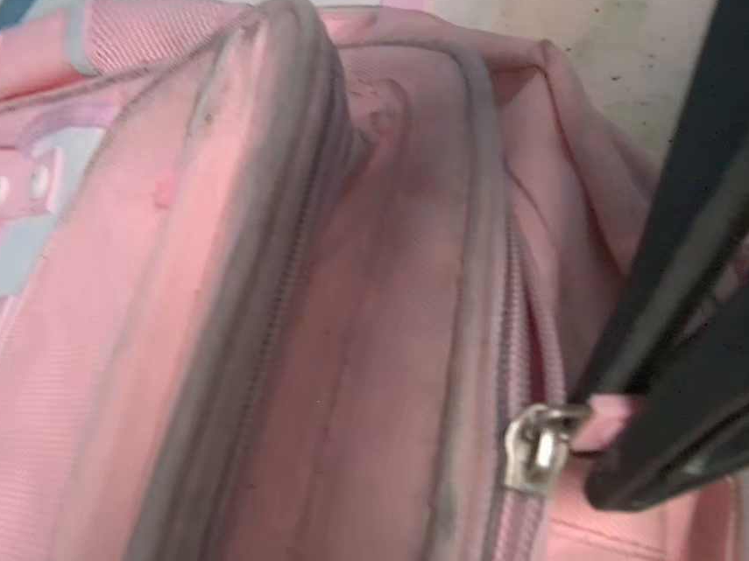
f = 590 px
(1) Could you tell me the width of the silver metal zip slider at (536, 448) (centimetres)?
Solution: 1.1
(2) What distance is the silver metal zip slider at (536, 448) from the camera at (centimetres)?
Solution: 9.8
